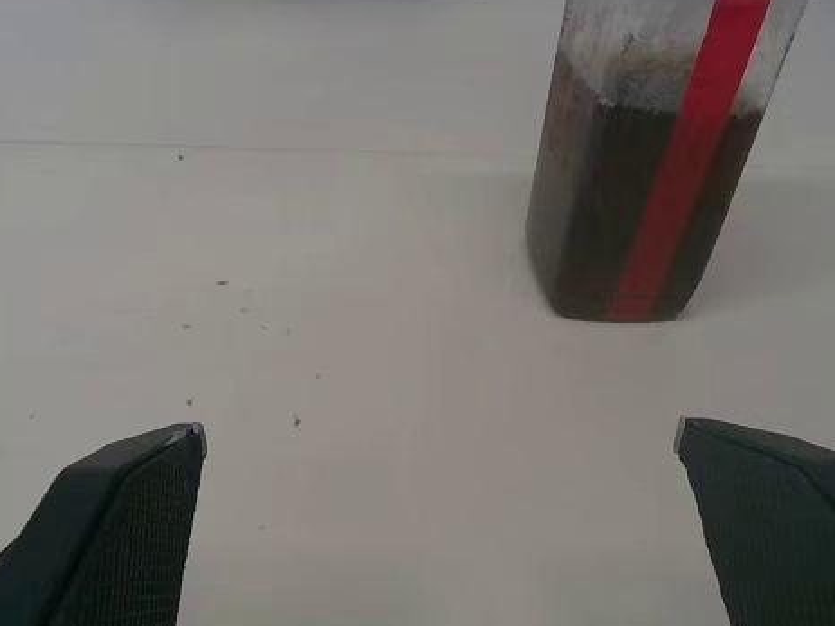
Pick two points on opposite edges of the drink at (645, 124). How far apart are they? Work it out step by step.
Actual size ≈ 5.6 cm
Endpoints: (544, 107), (753, 142)
Apparent size = √((753 − 544)² + (142 − 107)²) = 212 px
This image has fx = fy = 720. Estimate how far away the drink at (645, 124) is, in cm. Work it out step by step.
Depth = focal length × actual size / apparent size = 720 × 5.6 / 212 = 19.0 cm
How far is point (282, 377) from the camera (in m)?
0.183
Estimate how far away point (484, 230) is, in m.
0.240
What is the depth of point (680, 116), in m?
0.168
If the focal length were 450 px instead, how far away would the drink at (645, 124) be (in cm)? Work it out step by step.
Depth = focal length × actual size / apparent size = 450 × 5.6 / 212 = 11.9 cm
